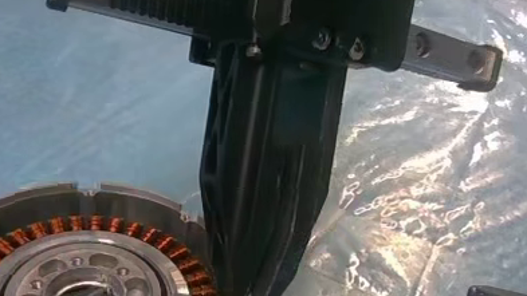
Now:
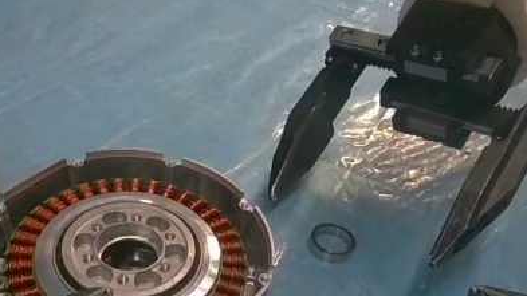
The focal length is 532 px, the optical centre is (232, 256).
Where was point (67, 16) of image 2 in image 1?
[105, 78]
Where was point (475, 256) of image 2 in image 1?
out of view
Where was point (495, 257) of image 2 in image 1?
out of view
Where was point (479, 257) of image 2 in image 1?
out of view
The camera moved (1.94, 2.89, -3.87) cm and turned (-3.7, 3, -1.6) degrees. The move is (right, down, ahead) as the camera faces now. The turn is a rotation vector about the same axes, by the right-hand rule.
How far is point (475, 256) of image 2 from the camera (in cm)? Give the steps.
Same point in image 1: out of view, so can't triangulate
Depth ≈ 25.3 cm
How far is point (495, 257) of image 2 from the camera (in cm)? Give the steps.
Same point in image 1: out of view, so can't triangulate
Depth ≈ 25.5 cm
